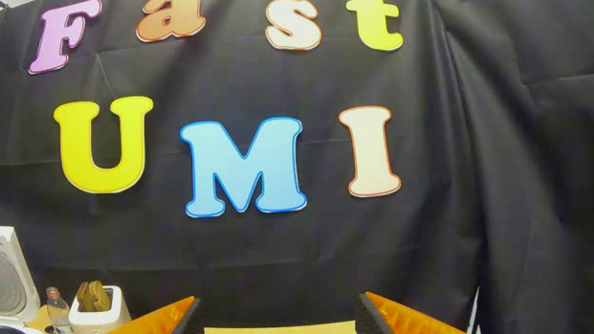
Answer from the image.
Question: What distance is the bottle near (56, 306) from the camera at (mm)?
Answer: 431 mm

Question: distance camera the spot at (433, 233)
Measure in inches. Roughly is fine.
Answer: 34 in

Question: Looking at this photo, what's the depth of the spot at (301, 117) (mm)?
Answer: 877 mm

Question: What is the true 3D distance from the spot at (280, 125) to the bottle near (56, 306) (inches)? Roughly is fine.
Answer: 31 in

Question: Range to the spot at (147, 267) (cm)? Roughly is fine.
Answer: 76 cm

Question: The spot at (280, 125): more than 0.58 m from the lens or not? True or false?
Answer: true

